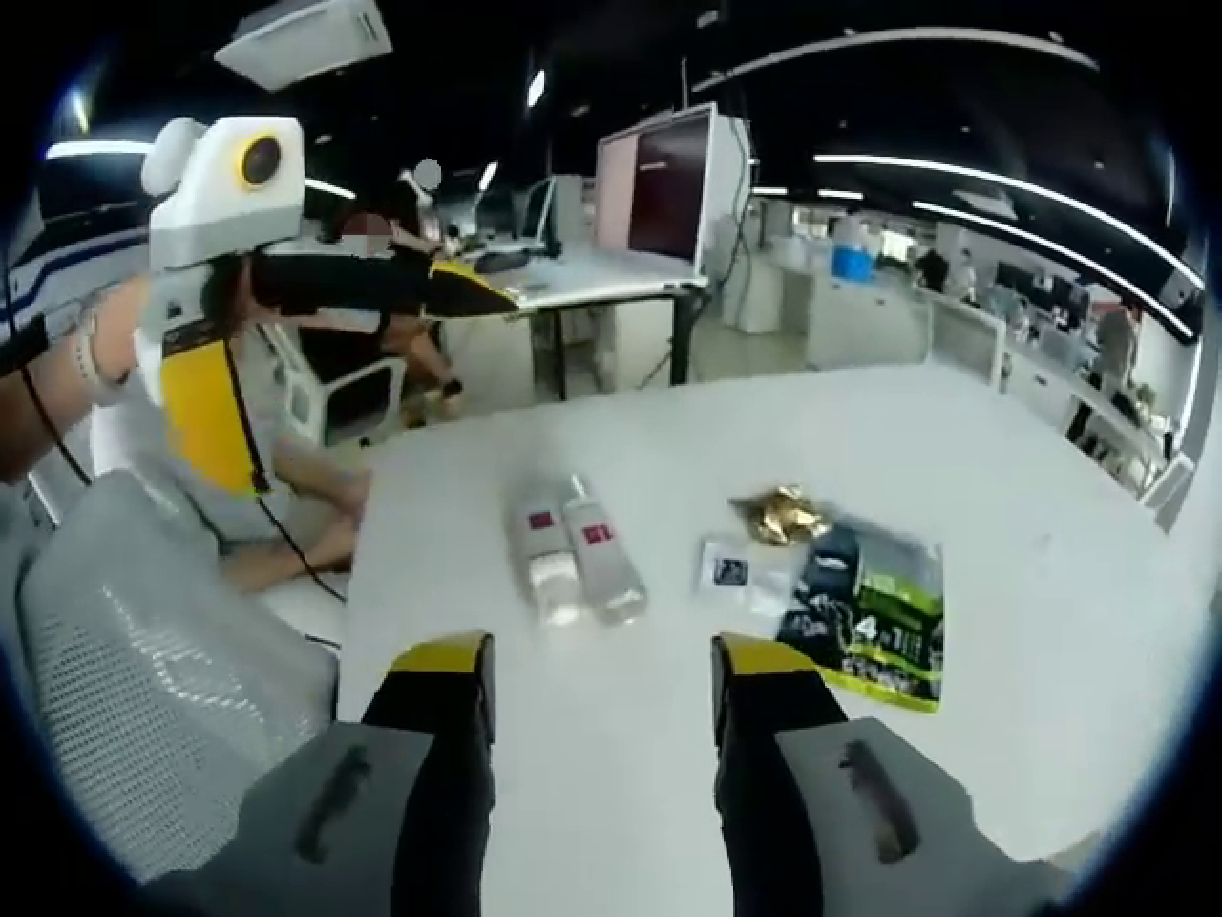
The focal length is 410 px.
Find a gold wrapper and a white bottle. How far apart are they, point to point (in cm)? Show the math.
Gold wrapper: pixel (783, 516), depth: about 28.8 cm
White bottle: pixel (613, 587), depth: about 21.4 cm
Difference across the image: about 13.5 cm
Depth difference = 28.8 - 21.4 = 7.4 cm
Distance = sqrt(difference across the image^2 + depth difference^2) = sqrt(13.5^2 + 7.4^2) = 15.4 cm
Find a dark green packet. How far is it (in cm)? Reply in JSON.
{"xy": [863, 616], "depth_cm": 20.3}
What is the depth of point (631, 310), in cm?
188.1
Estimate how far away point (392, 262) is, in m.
0.16
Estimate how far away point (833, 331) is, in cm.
230.7
